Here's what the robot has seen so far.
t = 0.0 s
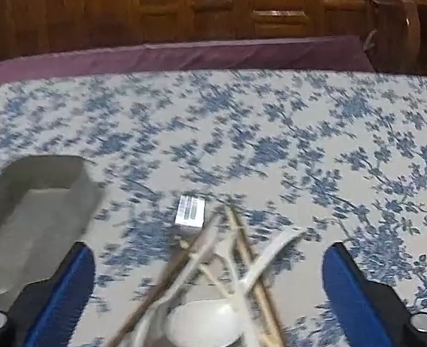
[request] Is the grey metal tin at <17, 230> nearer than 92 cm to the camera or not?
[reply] yep
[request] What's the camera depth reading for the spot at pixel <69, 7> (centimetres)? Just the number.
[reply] 138.3
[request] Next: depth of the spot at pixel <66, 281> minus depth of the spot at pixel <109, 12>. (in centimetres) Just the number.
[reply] -126.1
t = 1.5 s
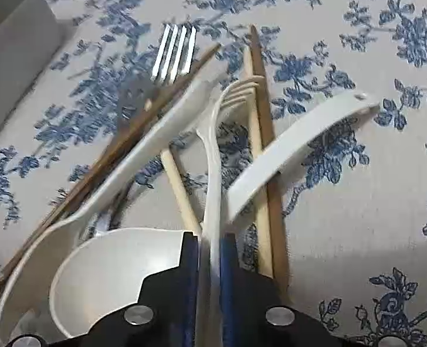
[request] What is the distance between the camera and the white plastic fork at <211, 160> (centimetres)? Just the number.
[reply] 14.7
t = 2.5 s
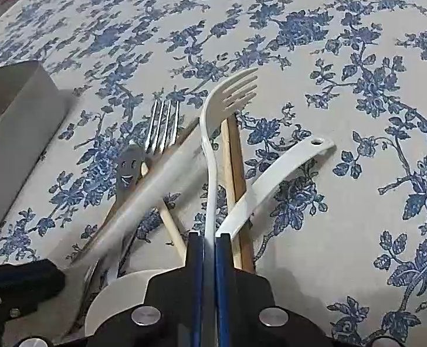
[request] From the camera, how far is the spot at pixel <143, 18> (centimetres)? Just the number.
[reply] 40.1
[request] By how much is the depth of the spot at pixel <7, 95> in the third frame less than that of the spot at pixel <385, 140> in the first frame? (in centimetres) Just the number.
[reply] 12.0
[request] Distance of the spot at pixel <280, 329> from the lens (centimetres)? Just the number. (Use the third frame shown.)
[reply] 7.6
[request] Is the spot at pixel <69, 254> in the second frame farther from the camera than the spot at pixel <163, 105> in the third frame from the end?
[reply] nope
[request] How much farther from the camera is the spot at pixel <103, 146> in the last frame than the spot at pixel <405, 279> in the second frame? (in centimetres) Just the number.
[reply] 14.9
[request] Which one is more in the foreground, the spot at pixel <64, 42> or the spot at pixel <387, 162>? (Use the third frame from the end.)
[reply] spot at pixel <387, 162>
